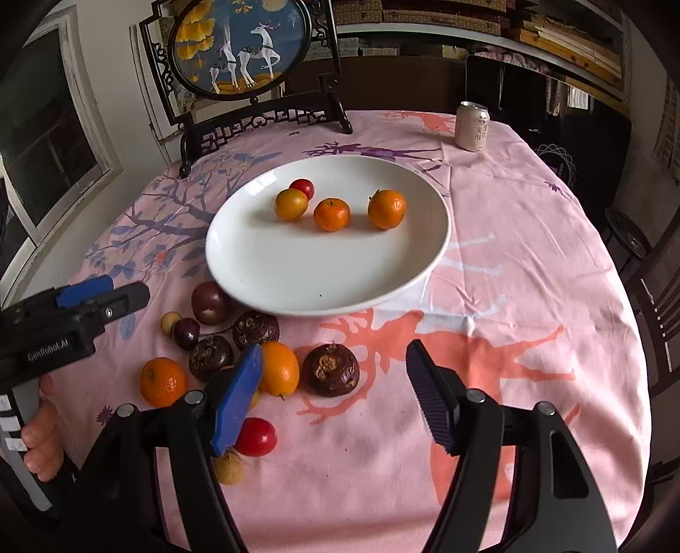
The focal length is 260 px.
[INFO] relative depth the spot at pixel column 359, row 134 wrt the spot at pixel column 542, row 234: 23.7cm
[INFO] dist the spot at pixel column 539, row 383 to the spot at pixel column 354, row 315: 16.7cm
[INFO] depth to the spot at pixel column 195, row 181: 44.2cm
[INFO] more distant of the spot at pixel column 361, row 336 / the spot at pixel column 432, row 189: The spot at pixel column 432, row 189
